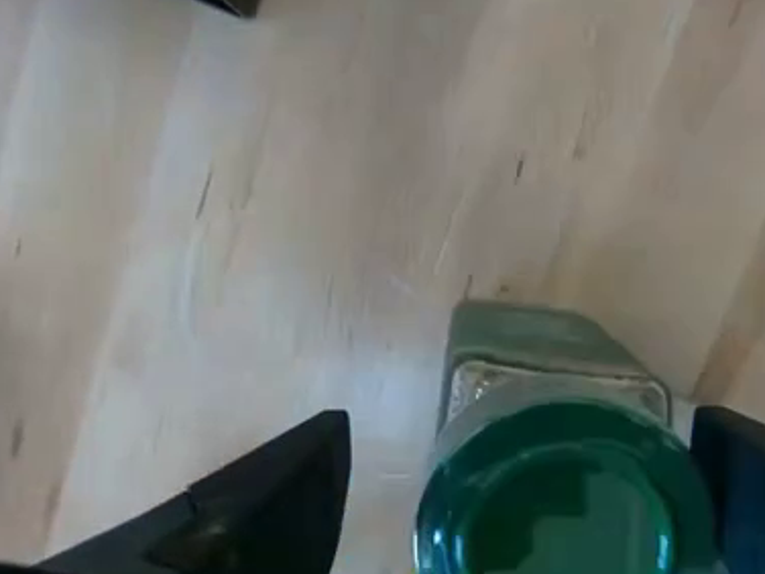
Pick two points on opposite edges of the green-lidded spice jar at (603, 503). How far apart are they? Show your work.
Physical size ≈ 4.1 cm
Edges: (431, 473), (711, 523)
Size in pixels = sqrt((711 - 431)^2 + (523 - 473)^2) = 284 px
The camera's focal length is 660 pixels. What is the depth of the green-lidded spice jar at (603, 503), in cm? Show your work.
Distance = focal length * physical size / size in pixels = 660 * 4.1 / 284 = 9.5 cm
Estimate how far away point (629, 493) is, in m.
0.093
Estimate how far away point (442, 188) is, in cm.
19.1
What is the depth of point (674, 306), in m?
0.196
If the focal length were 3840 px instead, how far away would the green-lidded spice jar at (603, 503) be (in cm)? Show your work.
Distance = focal length * physical size / size in pixels = 3840 * 4.1 / 284 = 55.4 cm
